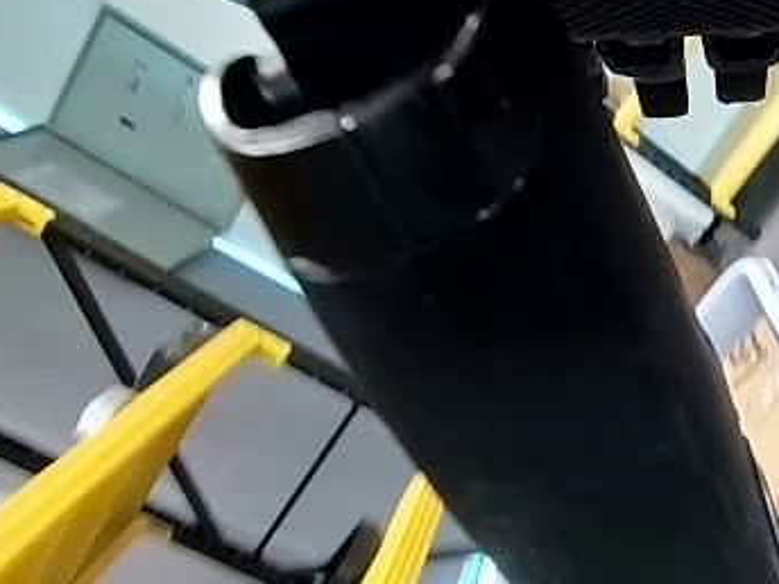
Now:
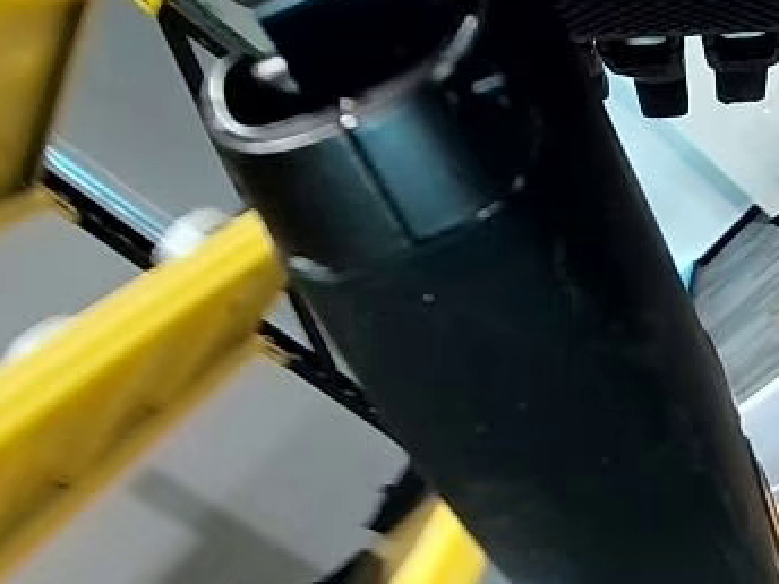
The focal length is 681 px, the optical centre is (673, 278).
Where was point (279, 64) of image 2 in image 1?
on the gripper
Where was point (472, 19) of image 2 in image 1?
on the gripper
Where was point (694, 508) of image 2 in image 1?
on the gripper
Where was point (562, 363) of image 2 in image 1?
on the gripper
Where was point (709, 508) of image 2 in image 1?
on the gripper
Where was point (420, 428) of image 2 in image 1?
on the gripper
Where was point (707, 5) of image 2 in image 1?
on the gripper
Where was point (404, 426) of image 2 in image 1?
on the gripper
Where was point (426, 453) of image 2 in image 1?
on the gripper
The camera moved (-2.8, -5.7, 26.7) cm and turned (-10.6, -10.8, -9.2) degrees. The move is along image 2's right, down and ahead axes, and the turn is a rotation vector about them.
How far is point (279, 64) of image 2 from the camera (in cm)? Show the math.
In image 1: it moves with the camera, so can't triangulate
Estimated depth ≈ 5.2 cm
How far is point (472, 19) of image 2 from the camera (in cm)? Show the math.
In image 1: it moves with the camera, so can't triangulate
Estimated depth ≈ 4.8 cm
